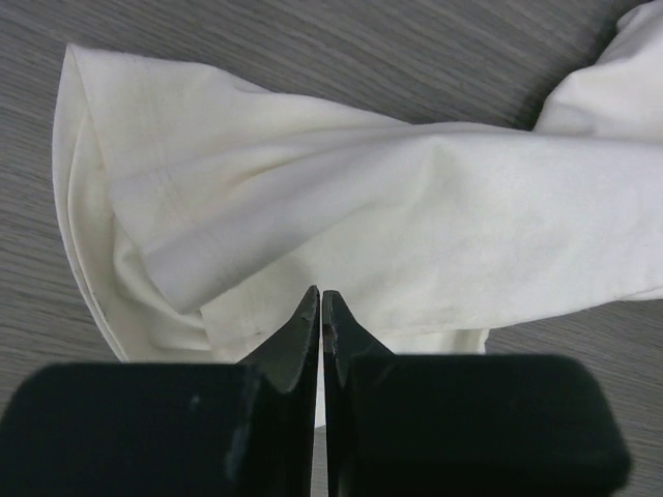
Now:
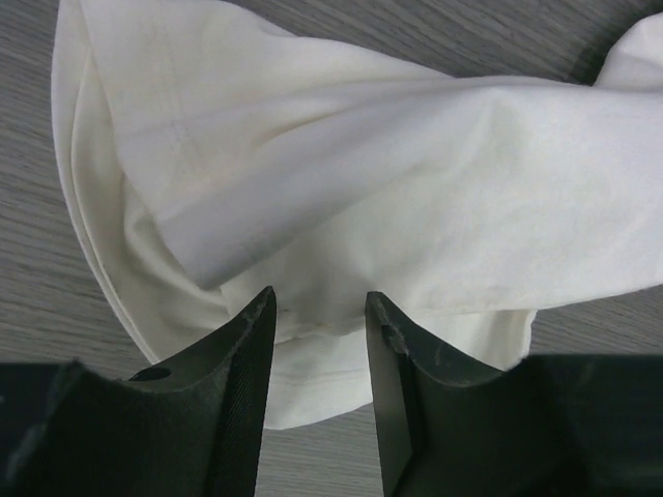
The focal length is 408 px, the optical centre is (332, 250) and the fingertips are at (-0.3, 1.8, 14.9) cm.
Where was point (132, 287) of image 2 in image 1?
[119, 311]
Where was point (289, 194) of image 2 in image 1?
[257, 228]
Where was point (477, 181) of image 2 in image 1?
[427, 215]
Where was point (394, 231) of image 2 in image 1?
[356, 259]
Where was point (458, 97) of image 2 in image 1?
[403, 144]
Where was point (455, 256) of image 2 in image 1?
[411, 281]
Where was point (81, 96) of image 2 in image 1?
[78, 146]
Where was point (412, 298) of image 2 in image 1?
[374, 319]
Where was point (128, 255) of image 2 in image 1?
[117, 283]
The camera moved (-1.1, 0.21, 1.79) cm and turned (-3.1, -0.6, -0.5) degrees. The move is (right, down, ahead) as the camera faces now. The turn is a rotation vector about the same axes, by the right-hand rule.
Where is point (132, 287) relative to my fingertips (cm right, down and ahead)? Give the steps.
Match in image 1: (119, 311)
Lens distortion: small
Without the rotation = (119, 311) rotated by (3.1, 0.6, 0.5) degrees = (125, 287)
Shift in x = 125 - 132 = -7 px, too small to triangulate
Depth by eye ≈ 14.9 cm
Right of the camera = (x - centre x) · depth / focal length = (132 - 332) · 14.9 / 408 = -7.3 cm
Down from the camera = (y - centre y) · depth / focal length = (287 - 250) · 14.9 / 408 = 1.4 cm
Offset = (right, down, depth) - fingertips = (-7.3, 1.4, 14.9) - (-0.3, 1.8, 14.9) = (-7.0, -0.4, 0.0) cm
Would closing now pinch that exact spot? no
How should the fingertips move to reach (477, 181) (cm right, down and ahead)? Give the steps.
Match in image 1: (427, 215)
Lens distortion: small
Without the rotation = (427, 215) rotated by (3.1, 0.6, 0.5) degrees = (433, 193)
Shift in x = 433 - 477 = -44 px
Pixels from centre = 433 - 332 = 101 px
Depth = (focal length · move right - pixels from centre · move ahead) / shift = (408 · (-1.1) - 101 · 1.79) / (-44) = (-448.8 - 180.79) / (-44) = -629.59 / (-44) = 14.3 cm
Right of the camera = (x - centre x) · depth / focal length = (477 - 332) · 14.3 / 408 = 5.1 cm
Down from the camera = (y - centre y) · depth / focal length = (181 - 250) · 14.3 / 408 = -2.4 cm
Offset = (right, down, depth) - fingertips = (5.1, -2.4, 14.3) - (-0.3, 1.8, 14.9) = (5.4, -4.2, -0.6) cm
Would closing now pinch that exact spot? no
